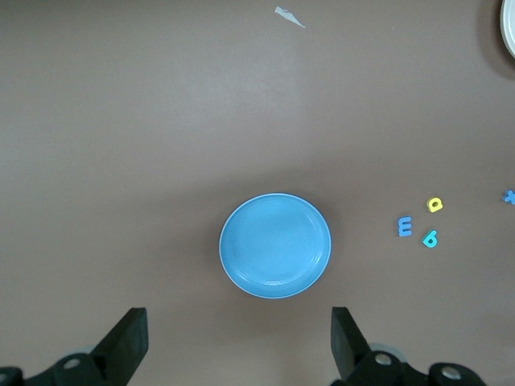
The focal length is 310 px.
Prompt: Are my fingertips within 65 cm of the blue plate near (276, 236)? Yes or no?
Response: Yes.

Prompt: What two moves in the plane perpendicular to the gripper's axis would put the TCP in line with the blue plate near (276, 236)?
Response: Right 3.9 cm, down 4.6 cm.

